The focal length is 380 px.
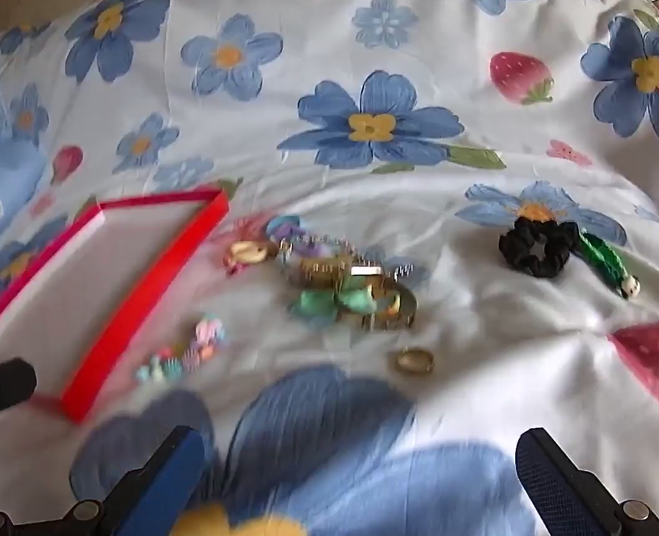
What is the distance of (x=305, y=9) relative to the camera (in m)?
0.573

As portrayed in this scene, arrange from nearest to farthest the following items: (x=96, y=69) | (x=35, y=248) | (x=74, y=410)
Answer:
(x=74, y=410), (x=35, y=248), (x=96, y=69)

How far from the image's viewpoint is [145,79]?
61.7 cm

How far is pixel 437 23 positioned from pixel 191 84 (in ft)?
1.487

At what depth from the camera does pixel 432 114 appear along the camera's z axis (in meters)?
0.628

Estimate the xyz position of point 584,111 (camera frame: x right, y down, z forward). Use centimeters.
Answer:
(46.4, -31.3, 56.0)

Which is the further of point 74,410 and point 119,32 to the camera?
point 119,32

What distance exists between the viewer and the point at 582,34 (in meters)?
0.514

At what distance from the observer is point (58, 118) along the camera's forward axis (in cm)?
65.3

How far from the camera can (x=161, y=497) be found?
0.076 meters

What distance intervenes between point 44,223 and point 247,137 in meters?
0.417

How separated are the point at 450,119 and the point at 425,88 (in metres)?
0.073

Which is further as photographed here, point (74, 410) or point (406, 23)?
point (406, 23)

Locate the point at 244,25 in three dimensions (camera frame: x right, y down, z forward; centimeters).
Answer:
(-15.8, -44.5, 58.4)

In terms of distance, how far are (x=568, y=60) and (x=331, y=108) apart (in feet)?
1.509

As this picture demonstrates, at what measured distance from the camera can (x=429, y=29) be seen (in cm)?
57.7

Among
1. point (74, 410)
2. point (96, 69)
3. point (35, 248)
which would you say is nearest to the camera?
point (74, 410)

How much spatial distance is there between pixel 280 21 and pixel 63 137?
0.523m

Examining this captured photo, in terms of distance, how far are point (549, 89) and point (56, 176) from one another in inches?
40.93

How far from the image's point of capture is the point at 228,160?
605mm

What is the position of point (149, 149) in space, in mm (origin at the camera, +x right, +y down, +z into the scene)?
(-358, -244, 679)

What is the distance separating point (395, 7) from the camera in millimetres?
565
